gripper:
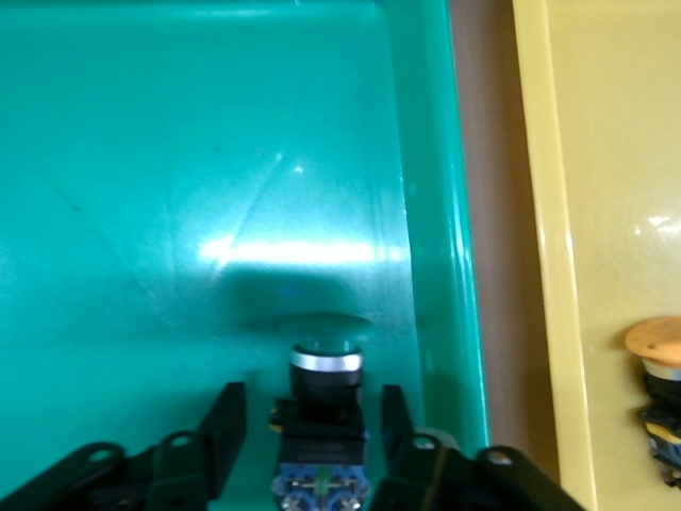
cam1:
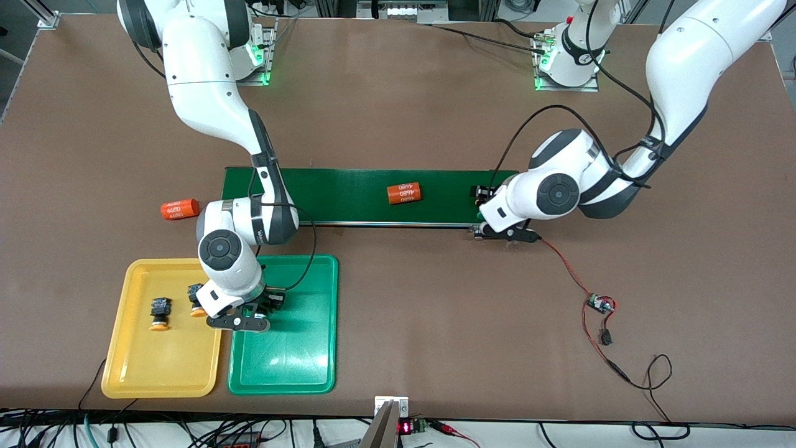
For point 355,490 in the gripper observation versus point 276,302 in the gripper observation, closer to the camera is point 355,490 in the gripper observation.
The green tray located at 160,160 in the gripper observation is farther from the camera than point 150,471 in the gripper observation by 2.9 inches.
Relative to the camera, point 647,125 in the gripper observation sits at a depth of 8.1 inches.
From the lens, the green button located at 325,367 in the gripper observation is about 6.3 inches away.
